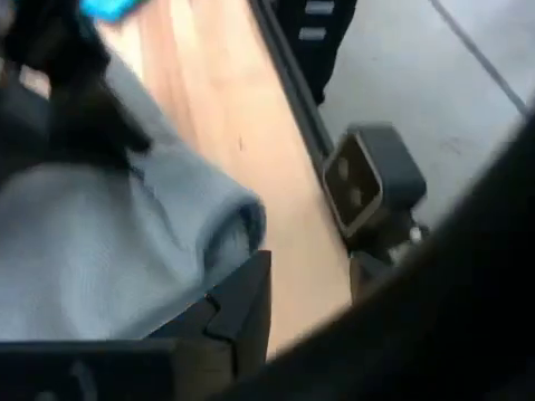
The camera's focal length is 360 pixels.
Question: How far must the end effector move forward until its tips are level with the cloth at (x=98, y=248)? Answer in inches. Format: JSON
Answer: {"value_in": 1.6}

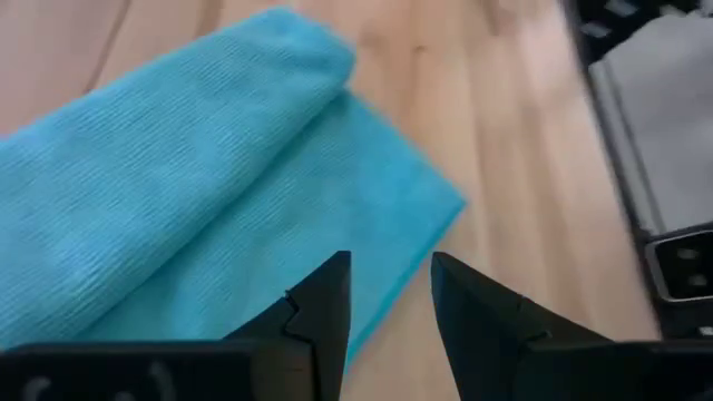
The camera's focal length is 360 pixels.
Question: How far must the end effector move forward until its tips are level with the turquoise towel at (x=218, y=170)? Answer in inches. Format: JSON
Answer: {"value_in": 2.2}

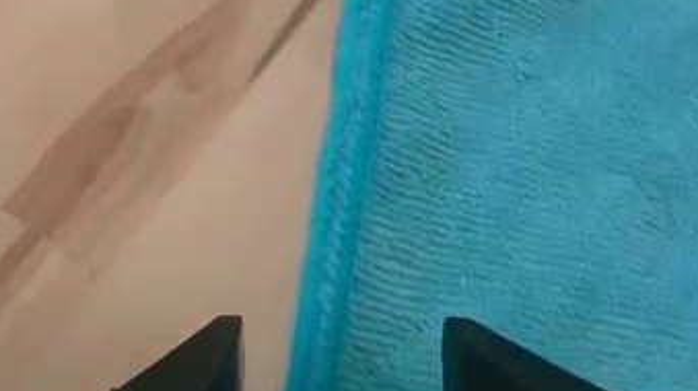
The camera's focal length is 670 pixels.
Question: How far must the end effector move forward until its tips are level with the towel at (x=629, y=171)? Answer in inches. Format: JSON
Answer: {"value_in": 1.7}

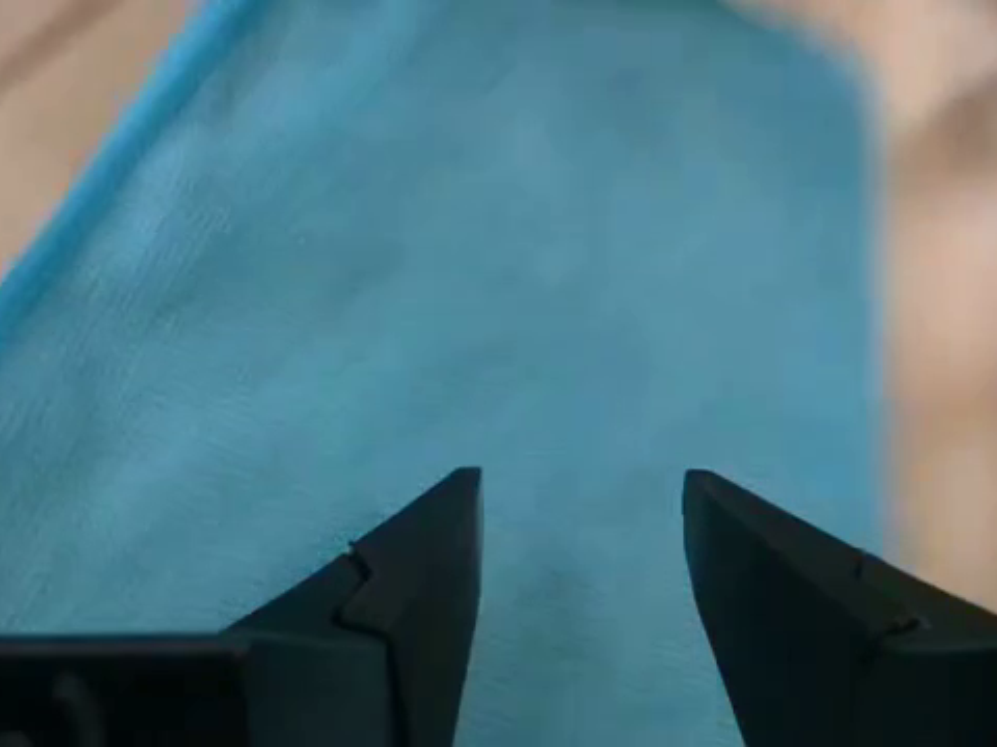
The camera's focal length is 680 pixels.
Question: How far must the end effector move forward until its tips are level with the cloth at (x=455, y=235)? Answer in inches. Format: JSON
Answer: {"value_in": 2.5}

